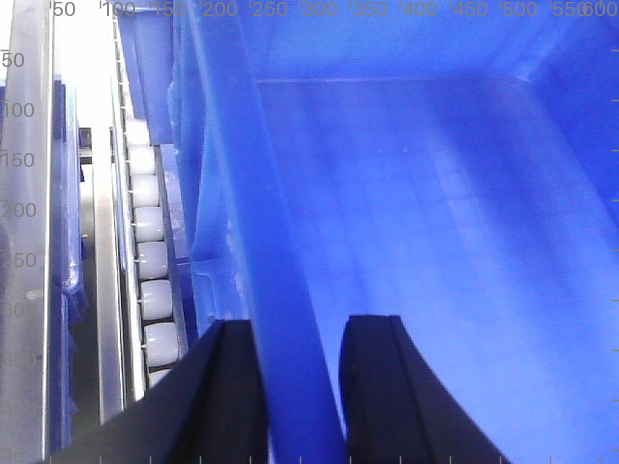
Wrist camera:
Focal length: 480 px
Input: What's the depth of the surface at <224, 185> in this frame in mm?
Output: approximately 115 millimetres
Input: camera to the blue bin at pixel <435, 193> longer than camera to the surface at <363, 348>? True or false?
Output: true
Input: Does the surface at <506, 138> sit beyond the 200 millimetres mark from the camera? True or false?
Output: true
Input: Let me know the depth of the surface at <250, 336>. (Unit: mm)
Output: approximately 104 millimetres
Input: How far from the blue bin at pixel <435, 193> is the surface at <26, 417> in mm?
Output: approximately 304 millimetres
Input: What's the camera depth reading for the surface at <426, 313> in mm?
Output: approximately 297 millimetres
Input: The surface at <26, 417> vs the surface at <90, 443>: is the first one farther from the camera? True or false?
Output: true
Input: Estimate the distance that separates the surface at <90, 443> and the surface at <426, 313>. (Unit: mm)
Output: approximately 256 millimetres
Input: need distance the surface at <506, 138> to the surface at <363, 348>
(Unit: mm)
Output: approximately 336 millimetres
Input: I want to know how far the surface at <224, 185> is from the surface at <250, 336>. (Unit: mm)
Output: approximately 36 millimetres
